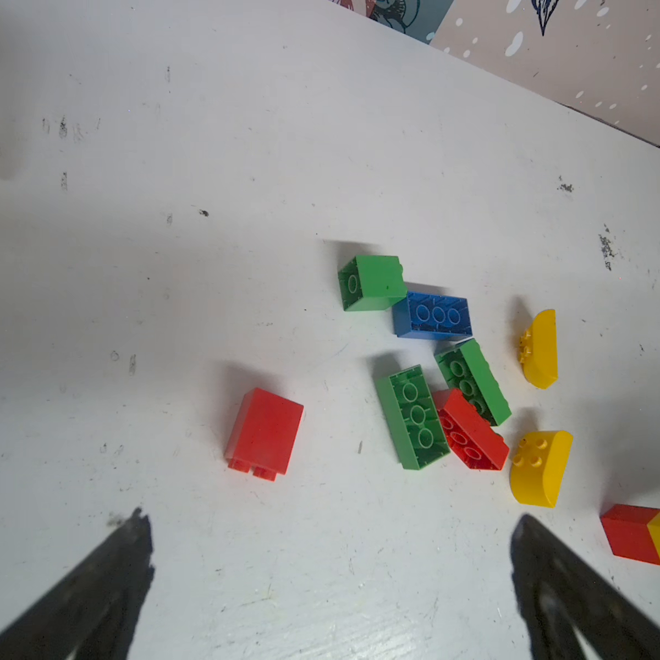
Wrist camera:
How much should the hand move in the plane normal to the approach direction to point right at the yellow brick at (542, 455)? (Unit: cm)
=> 17.4 centimeters to the right, then 13.8 centimeters down
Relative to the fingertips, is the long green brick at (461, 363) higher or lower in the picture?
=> higher
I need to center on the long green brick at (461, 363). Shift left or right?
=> right
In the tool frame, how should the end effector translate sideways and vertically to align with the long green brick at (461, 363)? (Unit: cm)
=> 10.6 centimeters to the right, then 7.2 centimeters down
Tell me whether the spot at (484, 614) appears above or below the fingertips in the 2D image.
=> below
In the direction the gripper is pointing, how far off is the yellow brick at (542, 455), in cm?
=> 16.1 centimeters
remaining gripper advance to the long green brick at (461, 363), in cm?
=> 18.8 centimeters
